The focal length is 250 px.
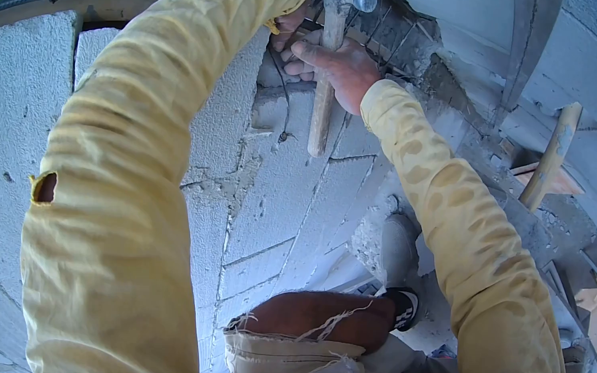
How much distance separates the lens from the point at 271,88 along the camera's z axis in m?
0.320

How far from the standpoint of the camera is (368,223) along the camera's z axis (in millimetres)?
597

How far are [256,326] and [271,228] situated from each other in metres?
0.278

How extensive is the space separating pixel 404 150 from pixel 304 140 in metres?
0.182

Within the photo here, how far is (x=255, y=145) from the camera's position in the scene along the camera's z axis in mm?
324

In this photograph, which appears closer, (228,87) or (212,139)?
(228,87)

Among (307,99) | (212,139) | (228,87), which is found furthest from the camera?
(307,99)

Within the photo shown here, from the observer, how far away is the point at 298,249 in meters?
0.640

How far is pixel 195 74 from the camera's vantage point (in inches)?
5.46

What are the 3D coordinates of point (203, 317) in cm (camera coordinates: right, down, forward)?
(-23.3, 32.6, 51.7)

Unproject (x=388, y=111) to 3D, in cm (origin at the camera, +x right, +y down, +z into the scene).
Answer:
(9.6, -8.0, 24.1)

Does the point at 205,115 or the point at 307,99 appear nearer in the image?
the point at 205,115

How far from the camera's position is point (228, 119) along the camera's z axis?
0.882 ft

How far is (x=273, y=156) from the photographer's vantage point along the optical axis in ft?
1.187

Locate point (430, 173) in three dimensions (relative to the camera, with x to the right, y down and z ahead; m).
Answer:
(0.127, -0.013, 0.212)

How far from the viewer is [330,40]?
9.90 inches

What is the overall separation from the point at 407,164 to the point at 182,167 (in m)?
0.212

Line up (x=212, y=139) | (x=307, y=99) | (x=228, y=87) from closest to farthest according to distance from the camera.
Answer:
(x=228, y=87)
(x=212, y=139)
(x=307, y=99)

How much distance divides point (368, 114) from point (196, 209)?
0.252 meters

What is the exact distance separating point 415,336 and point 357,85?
2.115 ft

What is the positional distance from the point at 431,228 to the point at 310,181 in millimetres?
284

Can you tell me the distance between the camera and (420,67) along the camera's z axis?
52.5 cm
